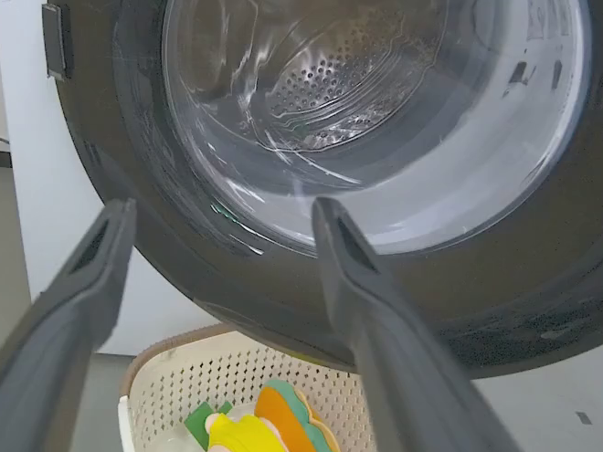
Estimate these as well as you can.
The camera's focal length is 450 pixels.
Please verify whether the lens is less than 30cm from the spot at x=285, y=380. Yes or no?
no
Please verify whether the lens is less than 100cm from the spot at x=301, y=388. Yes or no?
yes
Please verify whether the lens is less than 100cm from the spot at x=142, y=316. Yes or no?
yes
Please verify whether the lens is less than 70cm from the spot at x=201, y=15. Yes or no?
yes
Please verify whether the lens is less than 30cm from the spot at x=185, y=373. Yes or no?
no
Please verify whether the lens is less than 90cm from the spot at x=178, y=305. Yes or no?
yes
